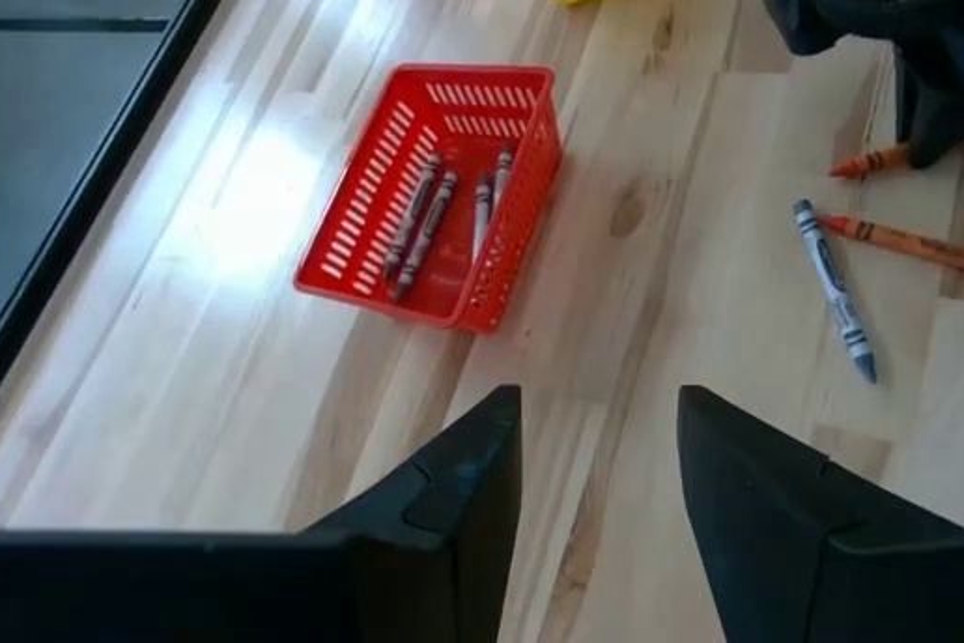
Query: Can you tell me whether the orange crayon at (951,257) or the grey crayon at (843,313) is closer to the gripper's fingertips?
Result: grey crayon
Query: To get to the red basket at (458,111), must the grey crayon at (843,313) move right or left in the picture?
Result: left
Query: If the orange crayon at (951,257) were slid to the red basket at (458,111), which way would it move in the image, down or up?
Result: up
